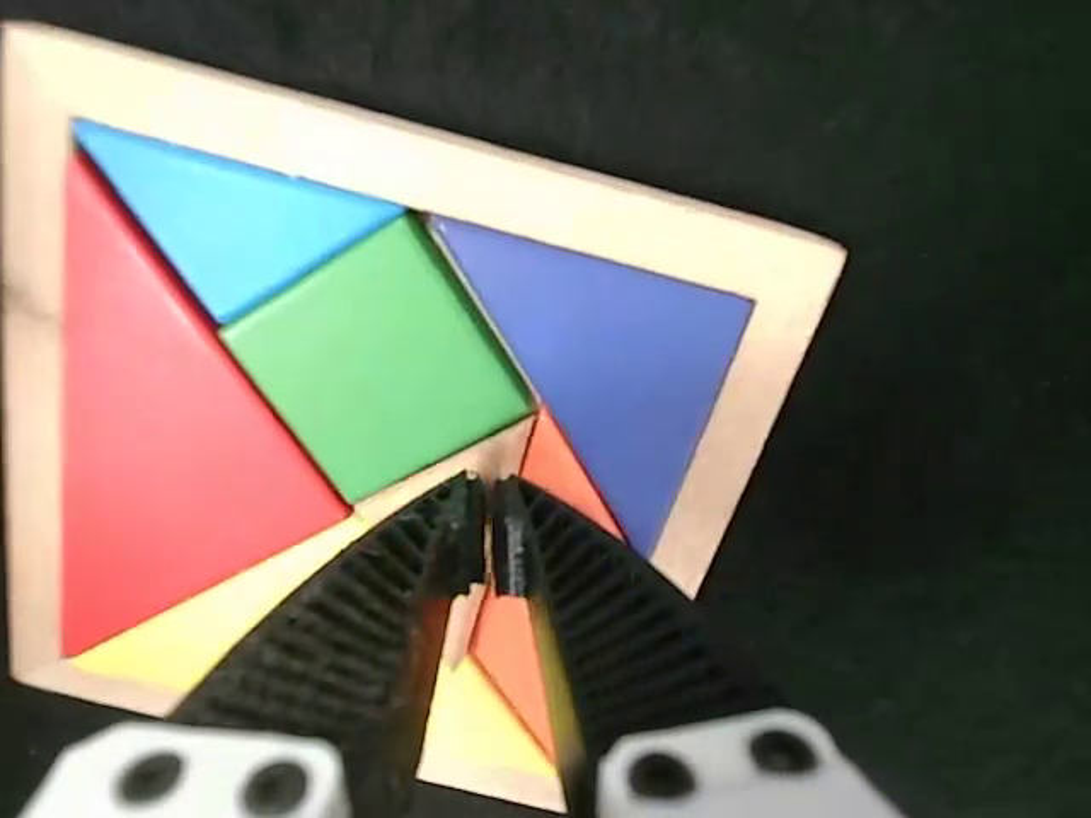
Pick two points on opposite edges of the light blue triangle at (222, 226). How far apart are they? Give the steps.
Real size ≈ 2.3 cm
Edges: (201, 302), (240, 162)
Apparent size = sqrt((240 - 201)^2 + (302 - 162)^2) = 145 px
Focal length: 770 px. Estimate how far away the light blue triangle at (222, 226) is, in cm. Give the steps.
Depth = focal length * real size / apparent size = 770 * 2.3 / 145 = 12.2 cm
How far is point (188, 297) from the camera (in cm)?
12.4
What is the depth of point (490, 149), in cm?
11.4
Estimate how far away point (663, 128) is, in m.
0.12
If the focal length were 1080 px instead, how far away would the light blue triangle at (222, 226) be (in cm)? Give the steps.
Depth = focal length * real size / apparent size = 1080 * 2.3 / 145 = 17.1 cm
